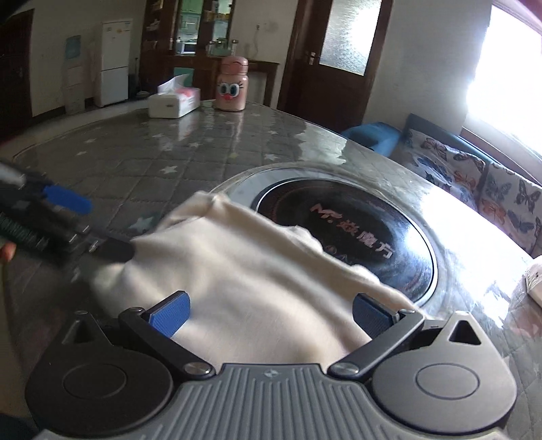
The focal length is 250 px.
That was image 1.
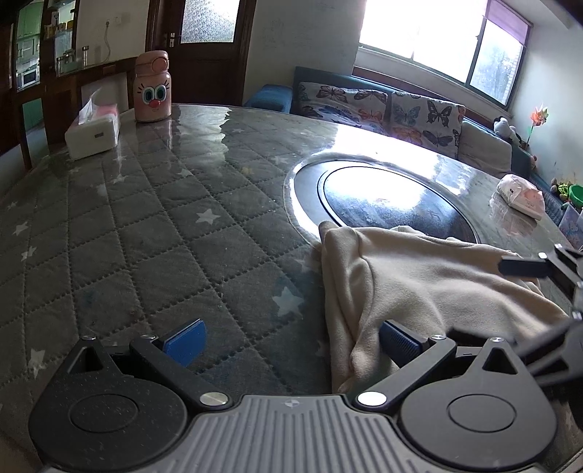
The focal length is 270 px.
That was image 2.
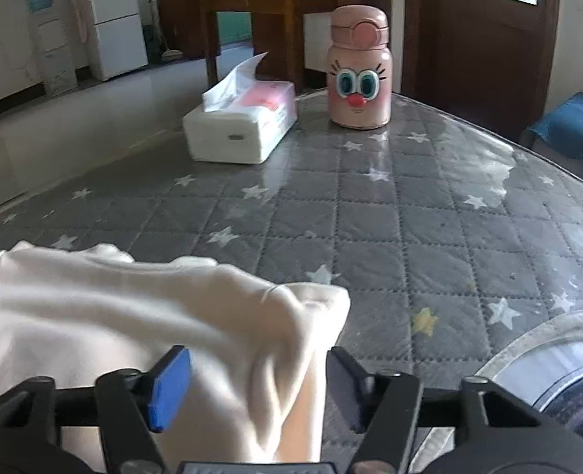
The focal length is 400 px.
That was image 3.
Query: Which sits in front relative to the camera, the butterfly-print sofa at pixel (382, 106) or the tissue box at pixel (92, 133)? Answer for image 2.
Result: the tissue box
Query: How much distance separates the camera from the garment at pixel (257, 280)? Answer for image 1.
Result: roughly 6.9 in
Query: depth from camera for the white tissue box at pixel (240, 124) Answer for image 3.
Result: roughly 15.0 in
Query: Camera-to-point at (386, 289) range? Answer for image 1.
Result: roughly 7.2 in
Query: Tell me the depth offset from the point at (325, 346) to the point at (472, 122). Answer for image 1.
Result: roughly 53.8 in
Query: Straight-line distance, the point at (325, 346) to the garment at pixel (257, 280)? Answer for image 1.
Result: roughly 2.6 in
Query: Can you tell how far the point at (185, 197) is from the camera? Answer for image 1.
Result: roughly 10.8 in
